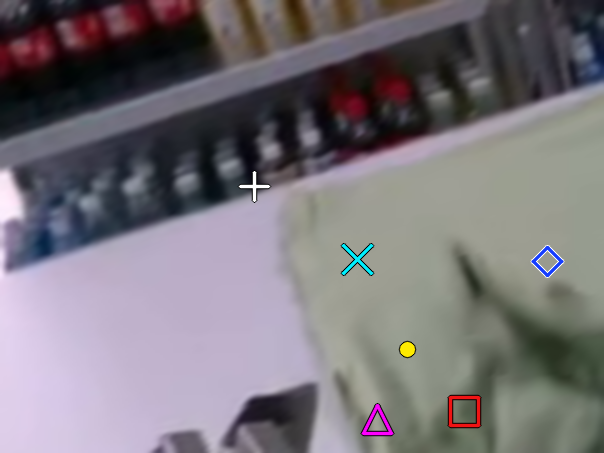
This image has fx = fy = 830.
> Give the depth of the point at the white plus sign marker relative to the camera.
Looks like 142 cm.
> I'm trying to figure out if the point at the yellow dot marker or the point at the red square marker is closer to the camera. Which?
It looks like the point at the red square marker is nearer.
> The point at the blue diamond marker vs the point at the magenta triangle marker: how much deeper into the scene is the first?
That's about 6 cm.
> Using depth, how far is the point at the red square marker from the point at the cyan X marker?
Just about 14 cm.
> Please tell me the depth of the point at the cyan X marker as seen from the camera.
Depth: 42 cm.
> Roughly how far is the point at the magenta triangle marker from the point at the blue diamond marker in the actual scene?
That's roughly 12 cm.
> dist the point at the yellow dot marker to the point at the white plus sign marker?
About 110 cm apart.
